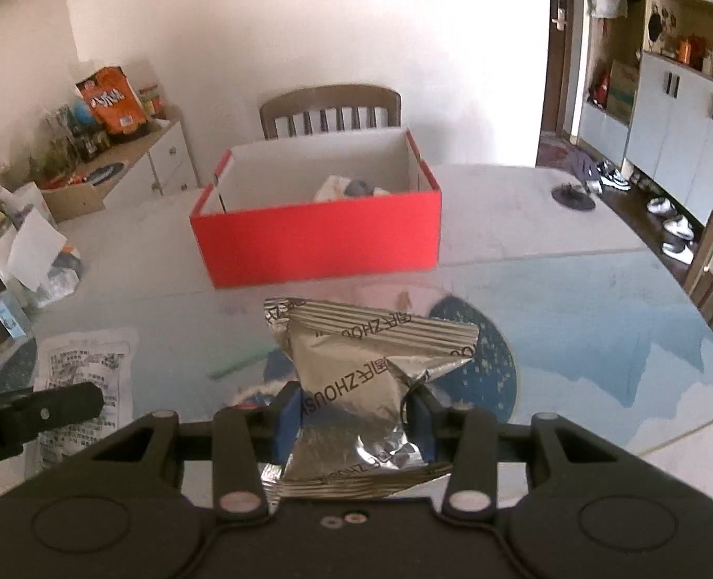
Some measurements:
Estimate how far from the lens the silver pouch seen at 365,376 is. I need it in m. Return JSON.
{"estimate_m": 0.135}

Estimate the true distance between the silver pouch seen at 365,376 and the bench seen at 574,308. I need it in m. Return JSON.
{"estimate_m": 0.368}

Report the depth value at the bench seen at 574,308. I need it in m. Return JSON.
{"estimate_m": 0.403}

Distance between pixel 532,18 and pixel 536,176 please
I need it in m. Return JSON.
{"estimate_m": 0.825}

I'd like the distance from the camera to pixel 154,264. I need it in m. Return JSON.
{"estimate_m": 0.525}

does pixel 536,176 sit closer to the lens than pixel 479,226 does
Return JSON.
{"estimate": false}

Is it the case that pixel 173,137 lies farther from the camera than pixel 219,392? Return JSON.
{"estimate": true}

